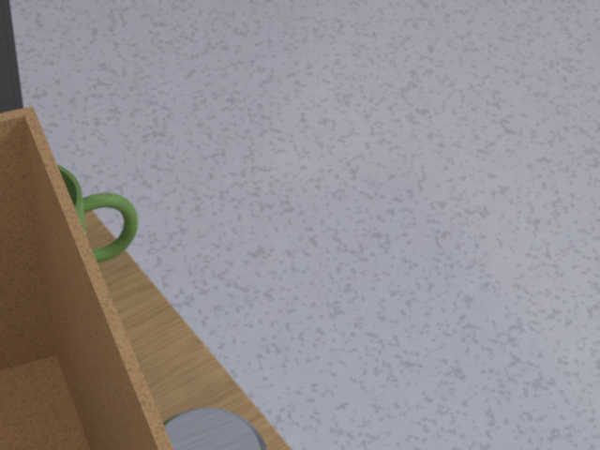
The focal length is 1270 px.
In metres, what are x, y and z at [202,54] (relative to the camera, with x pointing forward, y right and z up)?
(2.471, -0.190, 0.330)

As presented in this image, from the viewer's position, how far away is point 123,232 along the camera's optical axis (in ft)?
2.864

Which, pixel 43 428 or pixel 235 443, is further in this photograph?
pixel 43 428

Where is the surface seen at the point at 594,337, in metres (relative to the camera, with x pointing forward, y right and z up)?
(2.066, 0.478, -0.182)

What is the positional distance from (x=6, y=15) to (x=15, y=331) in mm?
257

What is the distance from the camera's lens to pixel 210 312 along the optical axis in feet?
6.724

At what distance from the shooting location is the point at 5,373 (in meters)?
0.835

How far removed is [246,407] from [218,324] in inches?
47.45

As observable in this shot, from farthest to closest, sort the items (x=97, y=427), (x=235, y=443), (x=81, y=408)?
(x=81, y=408)
(x=97, y=427)
(x=235, y=443)

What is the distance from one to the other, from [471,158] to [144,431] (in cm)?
180.2

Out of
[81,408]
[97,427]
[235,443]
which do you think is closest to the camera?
[235,443]

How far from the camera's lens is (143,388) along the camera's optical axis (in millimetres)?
574

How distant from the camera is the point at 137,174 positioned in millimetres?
2244

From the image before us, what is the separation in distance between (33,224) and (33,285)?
0.179 ft

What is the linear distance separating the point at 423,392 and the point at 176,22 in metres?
0.971

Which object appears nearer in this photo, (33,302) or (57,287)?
(57,287)

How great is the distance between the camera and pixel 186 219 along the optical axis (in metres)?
2.180

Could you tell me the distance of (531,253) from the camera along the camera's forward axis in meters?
2.179

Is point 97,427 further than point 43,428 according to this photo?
No

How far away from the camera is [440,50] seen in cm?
252.6

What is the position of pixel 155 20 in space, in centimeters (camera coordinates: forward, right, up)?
(253.2, -28.8, 40.7)

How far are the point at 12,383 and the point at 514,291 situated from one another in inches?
55.12

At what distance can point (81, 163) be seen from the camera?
88.74 inches
